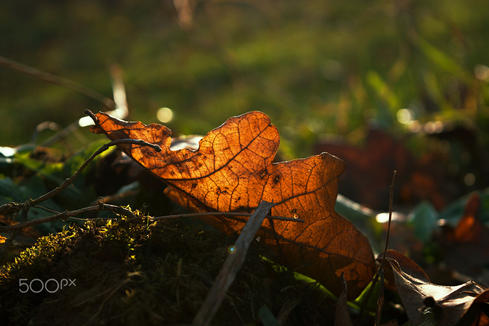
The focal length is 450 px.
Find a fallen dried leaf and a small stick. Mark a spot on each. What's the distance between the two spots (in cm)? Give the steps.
Fallen dried leaf: at (254, 181), depth ≈ 14.8 cm
Small stick: at (224, 214), depth ≈ 13.7 cm
Offset across the image ≈ 1.3 cm
Depth offset = 14.8 - 13.7 = 1.1 cm
Straight-line distance = √(offset across the image² + depth offset²) = √(1.3² + 1.1²) = 1.7 cm
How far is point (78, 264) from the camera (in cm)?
12.7
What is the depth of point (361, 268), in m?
0.16
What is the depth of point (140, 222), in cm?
13.7
